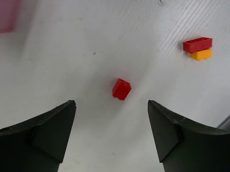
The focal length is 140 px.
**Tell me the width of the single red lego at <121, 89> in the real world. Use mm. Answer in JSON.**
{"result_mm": 20}

